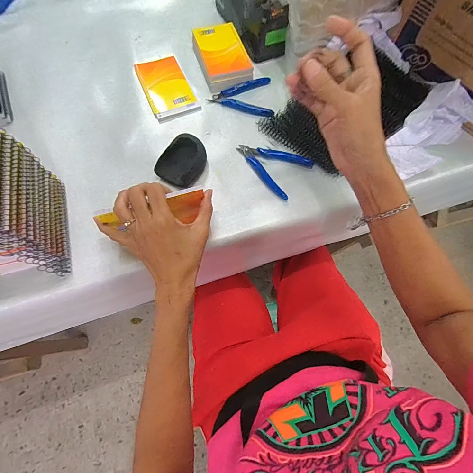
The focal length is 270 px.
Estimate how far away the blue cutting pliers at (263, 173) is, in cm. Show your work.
Opposite edges: (236, 148), (313, 165)
Actual size parallel to the image plane ≈ 13.1 cm
Apparent size = √((313 − 236)² + (165 − 148)²) = 79 px
Distance = focal length × actual size / apparent size = 270 × 13.1 / 79 = 44.8 cm
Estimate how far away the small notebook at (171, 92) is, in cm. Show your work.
Opposite edges: (154, 60), (178, 115)
Actual size parallel to the image plane ≈ 11.1 cm
Apparent size = √((178 − 154)² + (115 − 60)²) = 60 px
Distance = focal length × actual size / apparent size = 270 × 11.1 / 60 = 50.0 cm
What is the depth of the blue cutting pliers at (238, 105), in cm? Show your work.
Opposite edges: (207, 99), (274, 114)
Actual size parallel to the image plane ≈ 12.6 cm
Apparent size = √((274 − 207)² + (114 − 99)²) = 69 px
Distance = focal length × actual size / apparent size = 270 × 12.6 / 69 = 49.3 cm
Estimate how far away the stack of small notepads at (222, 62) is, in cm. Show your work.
Opposite edges: (209, 26), (233, 85)
Actual size parallel to the image plane ≈ 12.0 cm
Apparent size = √((233 − 209)² + (85 − 26)²) = 64 px
Distance = focal length × actual size / apparent size = 270 × 12.0 / 64 = 50.6 cm
